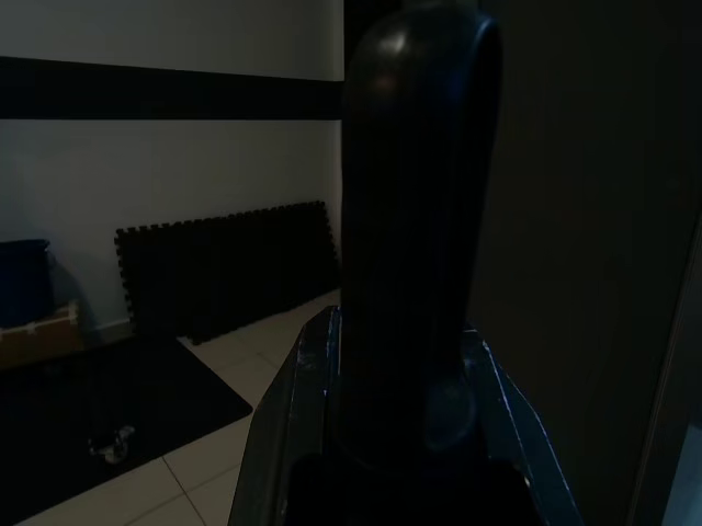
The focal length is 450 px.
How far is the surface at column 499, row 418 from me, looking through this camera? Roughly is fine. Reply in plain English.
Looking through the camera, the surface at column 499, row 418 is about 3 in away.

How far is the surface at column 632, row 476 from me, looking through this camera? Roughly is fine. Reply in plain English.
Looking through the camera, the surface at column 632, row 476 is about 32 in away.

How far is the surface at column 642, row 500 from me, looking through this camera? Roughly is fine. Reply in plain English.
Looking through the camera, the surface at column 642, row 500 is about 32 in away.

